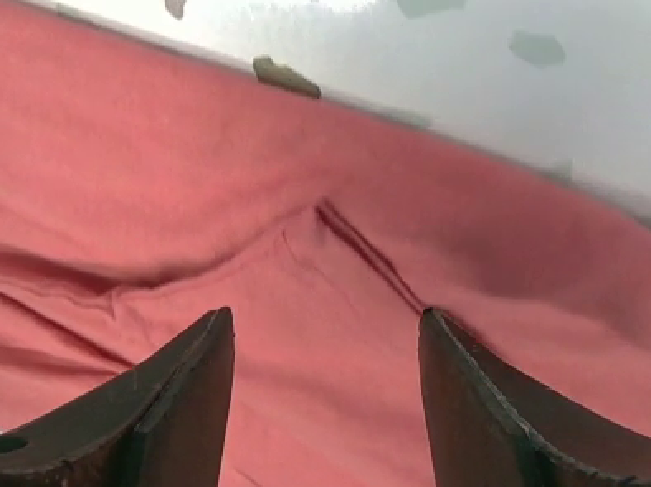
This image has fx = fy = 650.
Query: Which is further off, the spot at pixel [255, 65] or the spot at pixel [575, 23]?
Options: the spot at pixel [575, 23] | the spot at pixel [255, 65]
Result: the spot at pixel [255, 65]
Query: I want to know how far the spot at pixel [488, 197] is from the camera.
Options: 75 mm | 350 mm | 34 mm | 162 mm
Result: 162 mm
Query: What distance is the spot at pixel [382, 162] from the camera at?
Options: 40 mm | 83 mm | 169 mm
Result: 169 mm
Query: How far from the camera would you say the spot at pixel [152, 307] is?
Options: 391 mm | 230 mm
Result: 230 mm
Query: Which has more distance from the camera: the spot at pixel [55, 205] or the spot at pixel [291, 215]?
Options: the spot at pixel [291, 215] | the spot at pixel [55, 205]
Result: the spot at pixel [55, 205]
